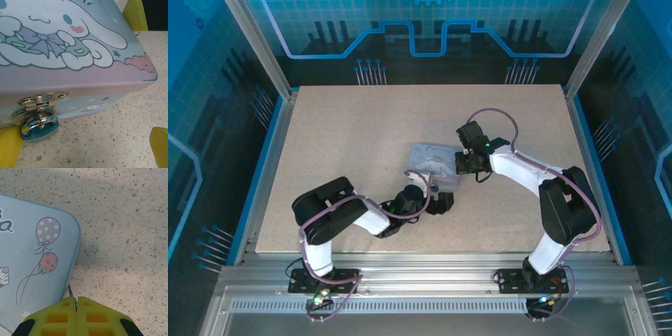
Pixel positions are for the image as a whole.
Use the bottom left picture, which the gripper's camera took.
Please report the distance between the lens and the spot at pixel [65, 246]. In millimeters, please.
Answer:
about 84 millimeters
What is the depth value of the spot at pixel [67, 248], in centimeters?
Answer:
about 8.4 centimeters
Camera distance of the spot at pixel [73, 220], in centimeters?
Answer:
about 8.6 centimeters
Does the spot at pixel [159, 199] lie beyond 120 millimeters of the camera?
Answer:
yep
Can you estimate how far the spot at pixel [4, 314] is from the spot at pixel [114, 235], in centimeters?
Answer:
about 12.8 centimeters
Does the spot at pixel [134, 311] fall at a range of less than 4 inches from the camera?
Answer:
nope
